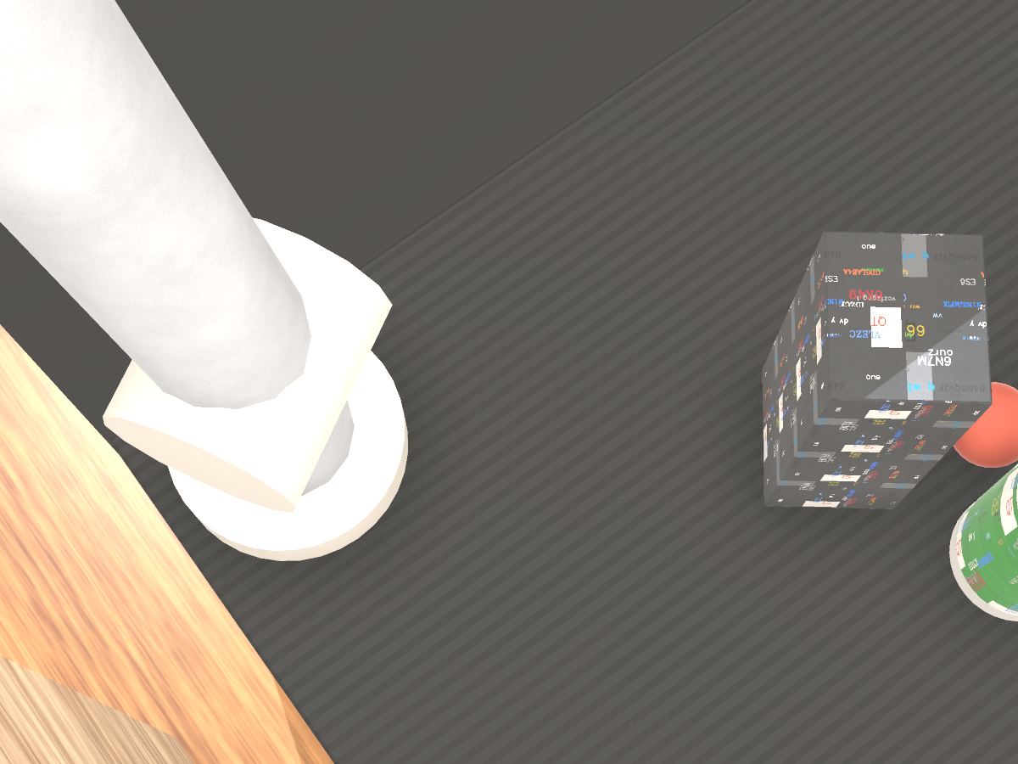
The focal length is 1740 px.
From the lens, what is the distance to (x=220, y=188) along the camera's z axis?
597mm

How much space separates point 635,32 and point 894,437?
0.441 m

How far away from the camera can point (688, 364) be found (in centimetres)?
90.1

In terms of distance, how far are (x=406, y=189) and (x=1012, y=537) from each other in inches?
18.05

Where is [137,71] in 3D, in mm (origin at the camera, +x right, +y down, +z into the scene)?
(-109, -91, 513)

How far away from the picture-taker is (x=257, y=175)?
92.3 centimetres

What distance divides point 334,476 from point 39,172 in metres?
0.366

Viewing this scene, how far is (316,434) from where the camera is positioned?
0.729 metres

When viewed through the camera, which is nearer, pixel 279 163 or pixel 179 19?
pixel 179 19

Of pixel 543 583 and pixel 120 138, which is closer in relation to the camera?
pixel 120 138

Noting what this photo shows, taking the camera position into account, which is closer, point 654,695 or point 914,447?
point 914,447

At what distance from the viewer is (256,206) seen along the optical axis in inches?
37.59

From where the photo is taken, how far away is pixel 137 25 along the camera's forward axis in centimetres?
73.2

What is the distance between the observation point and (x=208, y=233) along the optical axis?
0.589 meters

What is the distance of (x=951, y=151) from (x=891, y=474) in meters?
0.218

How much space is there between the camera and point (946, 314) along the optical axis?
70.1cm

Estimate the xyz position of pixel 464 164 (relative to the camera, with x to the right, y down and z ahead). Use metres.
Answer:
(-0.028, -0.138, 1.099)

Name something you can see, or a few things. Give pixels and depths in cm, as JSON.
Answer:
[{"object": "box", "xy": [875, 368], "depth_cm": 69.5}]
